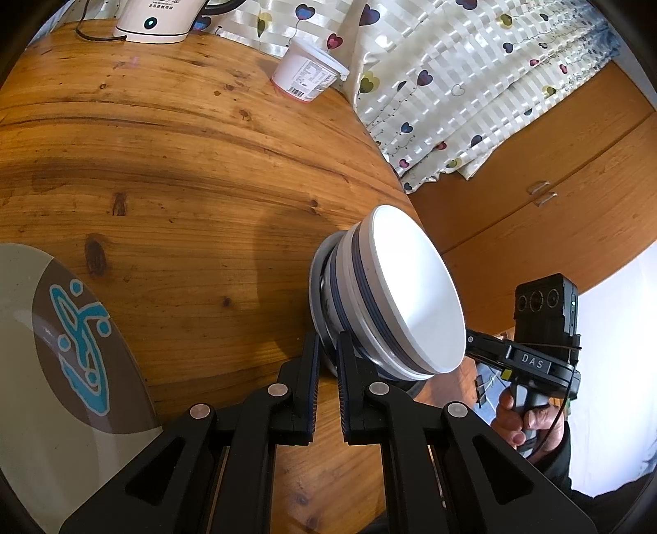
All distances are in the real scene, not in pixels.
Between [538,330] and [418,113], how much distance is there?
86.8cm

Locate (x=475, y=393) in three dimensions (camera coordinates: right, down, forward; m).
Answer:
(0.231, 0.183, 0.309)

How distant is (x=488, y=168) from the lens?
2.667 ft

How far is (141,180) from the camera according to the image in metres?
0.129

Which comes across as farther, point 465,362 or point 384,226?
point 465,362

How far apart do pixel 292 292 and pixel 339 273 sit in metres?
0.062

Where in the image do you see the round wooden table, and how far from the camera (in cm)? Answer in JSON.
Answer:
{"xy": [164, 164], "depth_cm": 14.5}

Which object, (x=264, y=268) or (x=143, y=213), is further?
(x=264, y=268)

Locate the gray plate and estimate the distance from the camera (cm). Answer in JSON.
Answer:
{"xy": [318, 271], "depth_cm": 13.9}

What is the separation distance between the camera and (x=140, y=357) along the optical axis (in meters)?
0.095

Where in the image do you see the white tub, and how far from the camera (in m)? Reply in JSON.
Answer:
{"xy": [308, 72], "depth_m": 0.295}

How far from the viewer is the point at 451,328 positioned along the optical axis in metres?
0.161

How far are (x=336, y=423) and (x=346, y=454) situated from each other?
26 mm

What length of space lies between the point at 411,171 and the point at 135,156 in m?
1.022

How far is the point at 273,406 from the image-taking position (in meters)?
0.068

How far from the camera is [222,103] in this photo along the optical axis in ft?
0.715

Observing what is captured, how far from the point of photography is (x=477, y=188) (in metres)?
0.855

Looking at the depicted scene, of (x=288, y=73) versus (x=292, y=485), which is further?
(x=288, y=73)

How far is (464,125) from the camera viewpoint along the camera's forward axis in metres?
0.717

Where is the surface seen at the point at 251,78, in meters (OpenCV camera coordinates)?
(-0.115, -0.303, 0.289)
